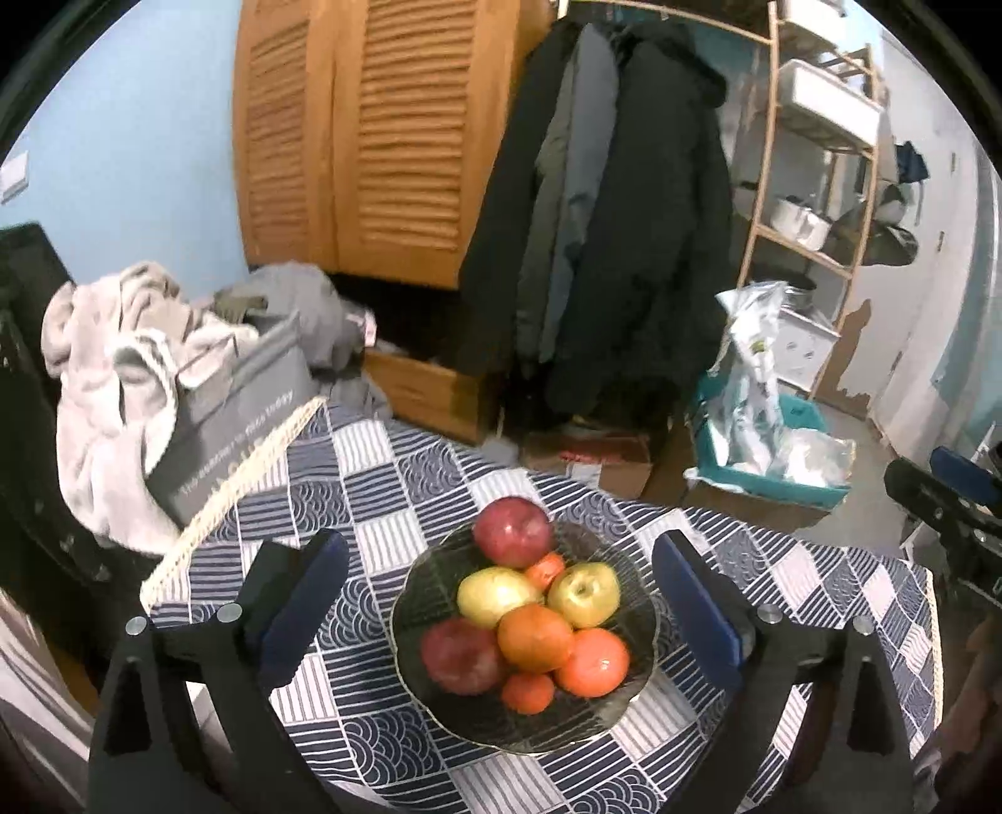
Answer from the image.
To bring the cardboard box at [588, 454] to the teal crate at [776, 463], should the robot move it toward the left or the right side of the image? right
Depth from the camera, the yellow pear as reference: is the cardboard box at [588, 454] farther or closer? farther
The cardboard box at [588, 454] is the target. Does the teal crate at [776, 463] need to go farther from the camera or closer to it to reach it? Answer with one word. farther
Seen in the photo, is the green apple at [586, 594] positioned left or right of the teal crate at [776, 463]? left
